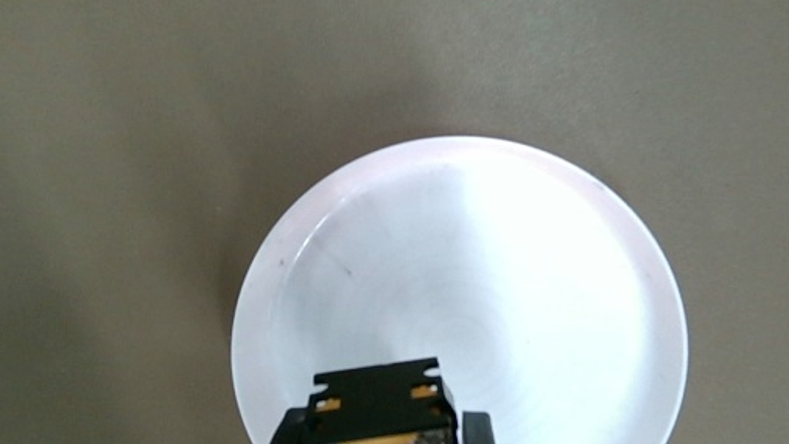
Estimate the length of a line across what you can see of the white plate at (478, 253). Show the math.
Physical span ≈ 18.0 cm
Edge pixels: (248, 271), (687, 354)
Span in the image = √((687 - 248)² + (354 - 271)²) = 447 px
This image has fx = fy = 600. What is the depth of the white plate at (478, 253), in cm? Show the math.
Depth = focal length × physical span / span in the image = 600 × 18.0 / 447 = 24.2 cm
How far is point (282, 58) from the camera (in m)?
0.240
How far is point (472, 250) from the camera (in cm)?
25.0
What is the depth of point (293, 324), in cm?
25.6
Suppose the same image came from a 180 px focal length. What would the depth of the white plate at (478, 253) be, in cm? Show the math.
Depth = focal length × physical span / span in the image = 180 × 18.0 / 447 = 7.2 cm
